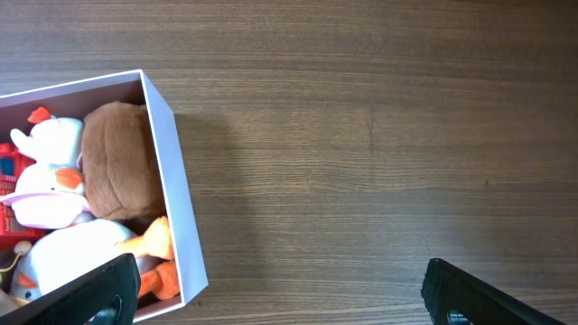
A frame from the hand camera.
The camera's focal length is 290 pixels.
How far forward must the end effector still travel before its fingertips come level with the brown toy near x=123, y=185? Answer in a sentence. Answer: The remaining forward travel before the fingers are even with the brown toy near x=123, y=185 is 13.2 cm.
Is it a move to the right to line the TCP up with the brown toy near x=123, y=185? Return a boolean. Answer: False
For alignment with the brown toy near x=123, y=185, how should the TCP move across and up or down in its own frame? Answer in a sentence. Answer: To line the gripper up with the brown toy near x=123, y=185 in its own frame, it should move 13.1 cm to the left and 4.3 cm down.
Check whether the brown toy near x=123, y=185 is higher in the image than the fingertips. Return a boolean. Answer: True.
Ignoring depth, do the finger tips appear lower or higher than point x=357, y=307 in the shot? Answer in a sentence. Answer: The finger tips are higher in the shot.
